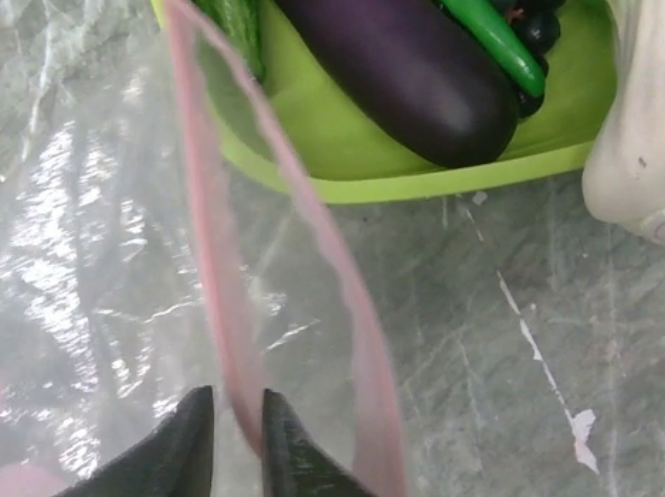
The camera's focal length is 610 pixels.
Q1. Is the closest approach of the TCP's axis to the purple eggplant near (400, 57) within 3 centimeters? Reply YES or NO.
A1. NO

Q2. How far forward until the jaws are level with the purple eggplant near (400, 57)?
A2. 16.1 centimeters

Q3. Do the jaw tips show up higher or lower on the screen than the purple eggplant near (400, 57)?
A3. lower

